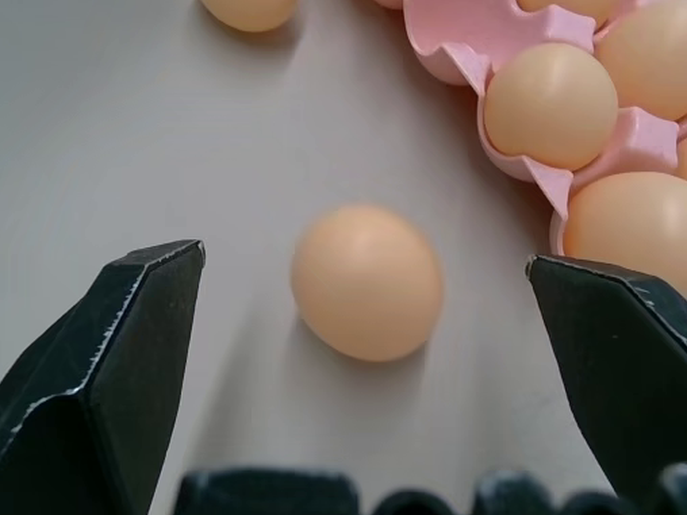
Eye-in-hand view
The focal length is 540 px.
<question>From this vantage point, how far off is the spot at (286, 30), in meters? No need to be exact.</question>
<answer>0.21 m</answer>
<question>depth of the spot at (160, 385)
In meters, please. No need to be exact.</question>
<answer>0.08 m</answer>
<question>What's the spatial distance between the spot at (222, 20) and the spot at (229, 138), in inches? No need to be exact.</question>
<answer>2 in</answer>
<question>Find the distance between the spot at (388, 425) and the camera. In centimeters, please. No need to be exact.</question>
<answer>15 cm</answer>
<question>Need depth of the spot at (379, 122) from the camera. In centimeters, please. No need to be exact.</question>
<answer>19 cm</answer>
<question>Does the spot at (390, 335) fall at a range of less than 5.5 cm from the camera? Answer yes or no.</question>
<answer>no</answer>
